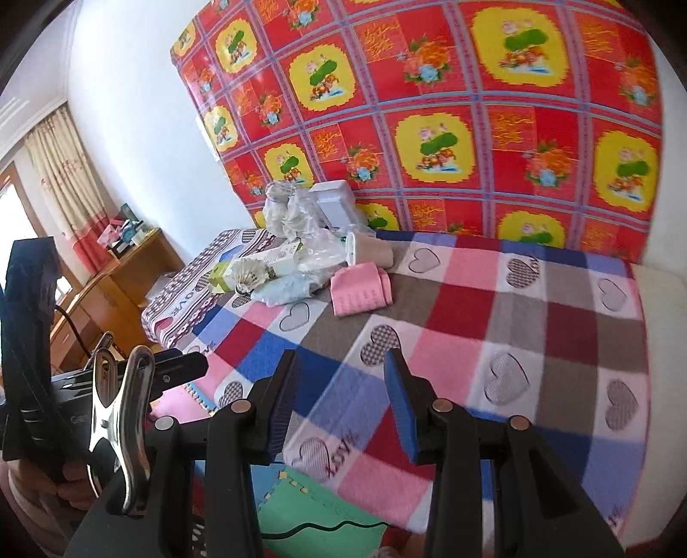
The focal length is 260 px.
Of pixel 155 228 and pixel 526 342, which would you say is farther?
pixel 155 228

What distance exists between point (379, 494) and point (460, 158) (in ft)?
1.346

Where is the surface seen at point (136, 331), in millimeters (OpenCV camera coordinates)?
(-1614, 334, 1573)

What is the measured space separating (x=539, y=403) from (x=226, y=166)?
2.403 ft

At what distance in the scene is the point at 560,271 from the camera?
0.273 meters

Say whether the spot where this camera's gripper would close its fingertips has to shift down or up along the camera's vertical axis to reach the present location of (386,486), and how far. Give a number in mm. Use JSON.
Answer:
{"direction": "down", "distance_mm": 140}

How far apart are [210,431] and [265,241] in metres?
0.597

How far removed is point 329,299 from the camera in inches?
15.42

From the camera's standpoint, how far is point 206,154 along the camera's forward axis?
59.7cm

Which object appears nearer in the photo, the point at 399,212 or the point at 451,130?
the point at 451,130

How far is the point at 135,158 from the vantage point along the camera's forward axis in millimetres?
842

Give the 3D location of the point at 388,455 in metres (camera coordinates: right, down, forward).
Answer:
(0.041, 0.154, 0.206)

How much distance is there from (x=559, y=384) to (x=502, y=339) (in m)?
0.086

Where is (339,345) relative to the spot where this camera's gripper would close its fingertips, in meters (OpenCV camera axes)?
(-0.007, 0.034, 0.194)

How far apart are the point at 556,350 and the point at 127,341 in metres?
2.376

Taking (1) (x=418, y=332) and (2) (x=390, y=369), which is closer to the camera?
(2) (x=390, y=369)

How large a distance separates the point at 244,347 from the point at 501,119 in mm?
485

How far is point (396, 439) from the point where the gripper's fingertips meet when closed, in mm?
145

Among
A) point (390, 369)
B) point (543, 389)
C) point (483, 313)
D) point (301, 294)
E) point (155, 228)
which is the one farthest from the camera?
point (155, 228)

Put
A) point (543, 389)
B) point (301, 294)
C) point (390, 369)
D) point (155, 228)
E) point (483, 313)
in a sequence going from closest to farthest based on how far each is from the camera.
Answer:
point (390, 369) < point (543, 389) < point (483, 313) < point (301, 294) < point (155, 228)

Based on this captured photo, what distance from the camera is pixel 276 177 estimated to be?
0.520m

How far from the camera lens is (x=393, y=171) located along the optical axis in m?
0.388

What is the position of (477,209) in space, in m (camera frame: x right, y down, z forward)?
(0.205, -0.121, 0.357)

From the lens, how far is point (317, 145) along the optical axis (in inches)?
16.43

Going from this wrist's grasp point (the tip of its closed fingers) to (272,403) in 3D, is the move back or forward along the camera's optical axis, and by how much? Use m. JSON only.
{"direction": "back", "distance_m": 0.048}

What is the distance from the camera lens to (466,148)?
0.978 feet

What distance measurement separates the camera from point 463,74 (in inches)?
8.71
